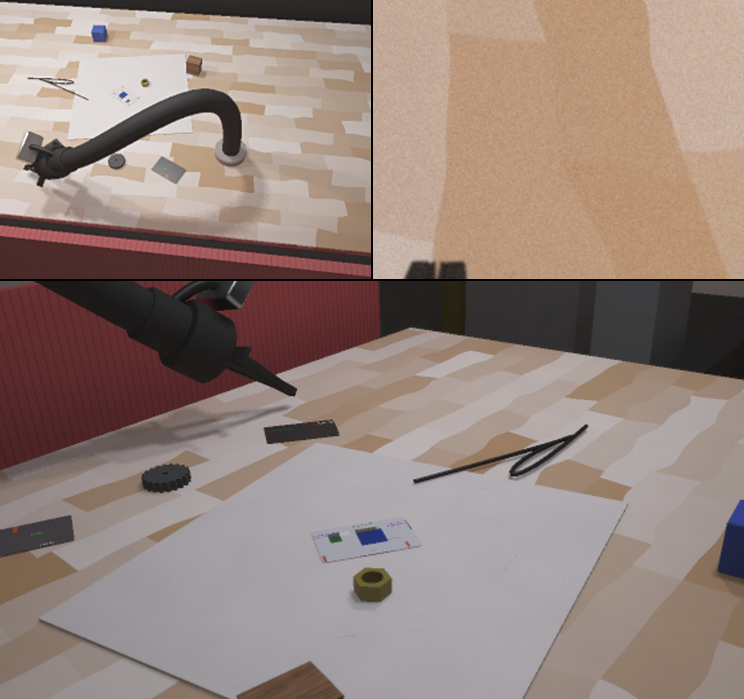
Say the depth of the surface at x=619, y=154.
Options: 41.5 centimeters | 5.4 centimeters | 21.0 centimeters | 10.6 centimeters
21.0 centimeters
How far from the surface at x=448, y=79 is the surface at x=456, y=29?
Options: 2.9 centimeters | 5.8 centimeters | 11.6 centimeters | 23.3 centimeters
2.9 centimeters
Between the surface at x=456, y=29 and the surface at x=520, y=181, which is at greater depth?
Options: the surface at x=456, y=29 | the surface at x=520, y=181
the surface at x=456, y=29
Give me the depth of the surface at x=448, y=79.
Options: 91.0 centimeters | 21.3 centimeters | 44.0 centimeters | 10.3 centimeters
21.3 centimeters
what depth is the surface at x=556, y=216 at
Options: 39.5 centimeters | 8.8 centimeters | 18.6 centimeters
18.6 centimeters
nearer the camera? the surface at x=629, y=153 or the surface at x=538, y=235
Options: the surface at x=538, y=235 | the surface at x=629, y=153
the surface at x=538, y=235
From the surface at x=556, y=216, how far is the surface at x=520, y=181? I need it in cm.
1.6 centimeters.
